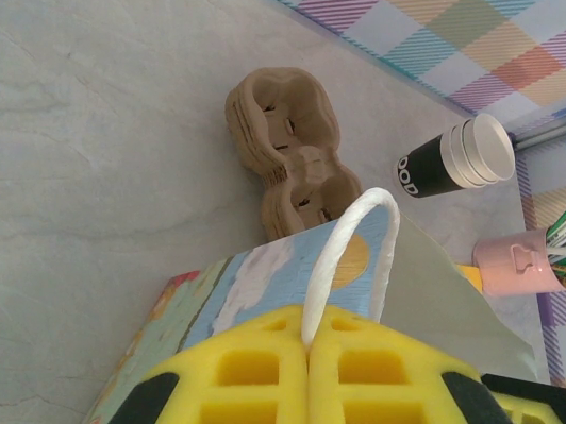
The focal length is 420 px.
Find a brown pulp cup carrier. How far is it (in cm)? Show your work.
Position in the image: (282, 121)
Edge pixels: (243, 163), (339, 129)
Size in pixels = √((339 − 243)² + (163 − 129)²) = 102 px
Actual size ≈ 10.9 cm
Distance = focal length × actual size ÷ size in pixels = 420 × 10.9 ÷ 102 = 44.9 cm
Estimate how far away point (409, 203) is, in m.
0.608
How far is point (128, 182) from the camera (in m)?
0.380
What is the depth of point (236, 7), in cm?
52.8
